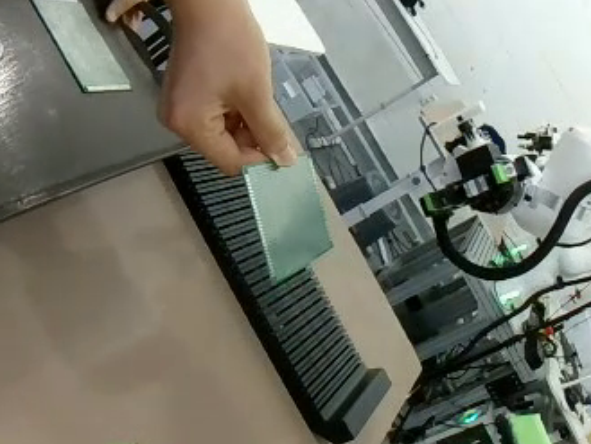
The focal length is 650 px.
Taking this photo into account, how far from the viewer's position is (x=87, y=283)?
1.925 ft

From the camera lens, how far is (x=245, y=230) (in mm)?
840

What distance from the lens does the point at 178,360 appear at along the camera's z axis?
643 mm

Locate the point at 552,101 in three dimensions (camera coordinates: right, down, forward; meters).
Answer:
(1.640, -0.787, 3.914)

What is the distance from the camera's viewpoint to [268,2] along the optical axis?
57.77 inches

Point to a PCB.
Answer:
(290, 218)

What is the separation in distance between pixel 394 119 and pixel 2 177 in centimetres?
386.7

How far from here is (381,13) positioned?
12.957 feet

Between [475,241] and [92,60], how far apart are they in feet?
7.468

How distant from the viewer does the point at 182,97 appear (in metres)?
0.480

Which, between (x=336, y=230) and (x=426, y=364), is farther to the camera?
(x=426, y=364)

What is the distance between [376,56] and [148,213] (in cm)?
357.4

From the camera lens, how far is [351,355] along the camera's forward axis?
90.7 centimetres

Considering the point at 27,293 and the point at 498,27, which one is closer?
the point at 27,293

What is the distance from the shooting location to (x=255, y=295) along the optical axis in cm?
78.2

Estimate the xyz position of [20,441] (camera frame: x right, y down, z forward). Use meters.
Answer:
(-0.209, 0.163, 0.443)

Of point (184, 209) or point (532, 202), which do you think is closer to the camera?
point (184, 209)

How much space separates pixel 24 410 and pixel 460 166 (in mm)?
627
